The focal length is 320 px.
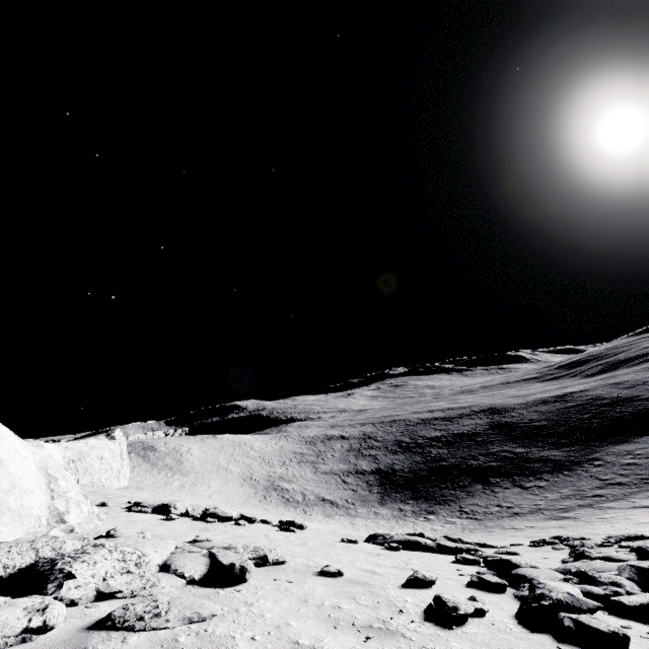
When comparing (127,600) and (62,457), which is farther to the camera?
(62,457)

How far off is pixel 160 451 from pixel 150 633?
7302 centimetres

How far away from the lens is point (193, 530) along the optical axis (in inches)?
405

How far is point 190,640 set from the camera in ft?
10.1

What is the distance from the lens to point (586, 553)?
9062 millimetres

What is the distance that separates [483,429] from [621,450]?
30591mm

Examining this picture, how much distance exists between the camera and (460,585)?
575 centimetres

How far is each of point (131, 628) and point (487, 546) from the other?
17.2 m

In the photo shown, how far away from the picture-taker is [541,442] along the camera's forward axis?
2216 inches

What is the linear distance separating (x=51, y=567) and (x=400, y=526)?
43118mm

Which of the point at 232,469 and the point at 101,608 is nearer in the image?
the point at 101,608

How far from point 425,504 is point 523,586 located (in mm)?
48738

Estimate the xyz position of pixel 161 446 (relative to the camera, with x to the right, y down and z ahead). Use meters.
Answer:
(-34.36, 25.79, 68.50)

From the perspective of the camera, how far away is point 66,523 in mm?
8055

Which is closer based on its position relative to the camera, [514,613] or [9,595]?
[9,595]

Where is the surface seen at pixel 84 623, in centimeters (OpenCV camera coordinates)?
(-242, 301, 327)

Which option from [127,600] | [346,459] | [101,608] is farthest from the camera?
[346,459]

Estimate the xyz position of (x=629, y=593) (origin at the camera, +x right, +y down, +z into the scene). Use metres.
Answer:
(4.55, 4.02, 4.85)

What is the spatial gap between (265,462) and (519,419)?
57.2m

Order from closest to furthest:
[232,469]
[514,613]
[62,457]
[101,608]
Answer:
[101,608] < [514,613] < [62,457] < [232,469]

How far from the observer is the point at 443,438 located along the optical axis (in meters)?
74.7

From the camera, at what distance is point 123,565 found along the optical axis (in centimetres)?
449

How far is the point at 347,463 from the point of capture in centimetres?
6975
